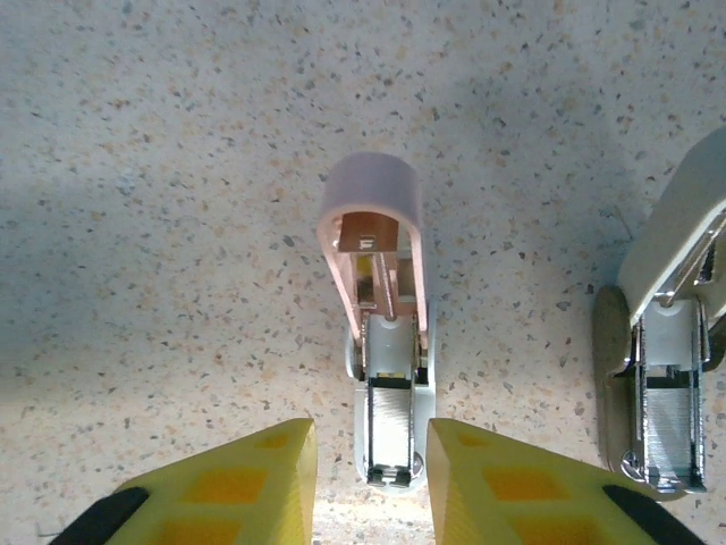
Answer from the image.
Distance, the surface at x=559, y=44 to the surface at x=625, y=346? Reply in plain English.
distance from the surface at x=559, y=44 to the surface at x=625, y=346 is roughly 0.101 metres
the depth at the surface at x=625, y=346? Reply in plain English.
The depth at the surface at x=625, y=346 is 0.120 metres.
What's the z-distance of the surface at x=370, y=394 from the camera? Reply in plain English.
The surface at x=370, y=394 sits 0.137 metres from the camera.
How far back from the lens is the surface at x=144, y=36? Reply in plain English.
The distance between the lens and the surface at x=144, y=36 is 0.176 metres.
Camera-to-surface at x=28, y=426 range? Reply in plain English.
The surface at x=28, y=426 is at a depth of 0.182 metres.
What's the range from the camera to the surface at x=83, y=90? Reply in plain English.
The surface at x=83, y=90 appears at a camera distance of 0.181 metres.
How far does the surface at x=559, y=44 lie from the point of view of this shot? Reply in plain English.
From where the picture was taken, the surface at x=559, y=44 is about 0.148 metres away.
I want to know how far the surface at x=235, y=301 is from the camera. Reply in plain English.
The range from the camera to the surface at x=235, y=301 is 0.167 metres.
